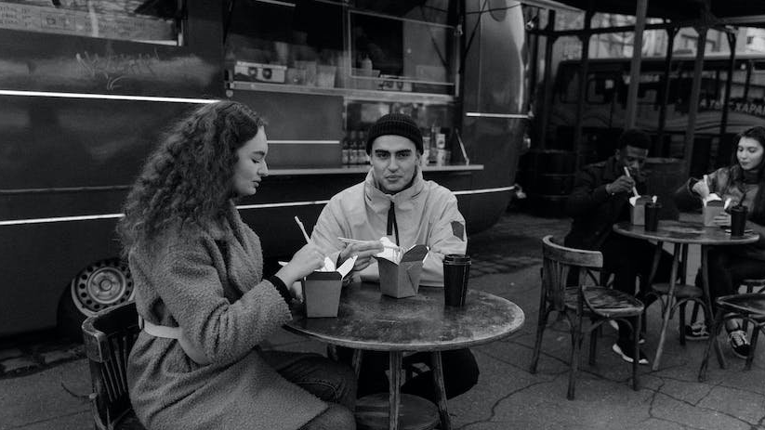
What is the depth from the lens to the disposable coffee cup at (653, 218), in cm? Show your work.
Edge pixels: (652, 202), (651, 231)
Physical span across the line of sight ≈ 18.7 cm
Apparent span = √((652 - 651)² + (231 - 202)²) = 29 px
Focal length ≈ 690 px
Distance from the camera = focal length × physical span / apparent span = 690 × 18.7 / 29 = 444.9 cm
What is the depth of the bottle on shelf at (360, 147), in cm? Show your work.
Edge pixels: (363, 134), (363, 164)
Physical span across the line of sight ≈ 26.0 cm
Apparent span = 164 - 134 = 30 px
Distance from the camera = focal length × physical span / apparent span = 690 × 26.0 / 30 = 598.0 cm
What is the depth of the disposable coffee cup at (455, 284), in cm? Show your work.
Edge pixels: (456, 254), (456, 308)
Physical span across the line of sight ≈ 19.0 cm
Apparent span = 308 - 254 = 54 px
Distance from the camera = focal length × physical span / apparent span = 690 × 19.0 / 54 = 242.8 cm
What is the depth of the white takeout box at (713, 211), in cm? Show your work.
Edge pixels: (713, 193), (713, 226)
Physical span across the line of sight ≈ 21.9 cm
Apparent span = 226 - 193 = 33 px
Distance from the camera = focal length × physical span / apparent span = 690 × 21.9 / 33 = 457.9 cm
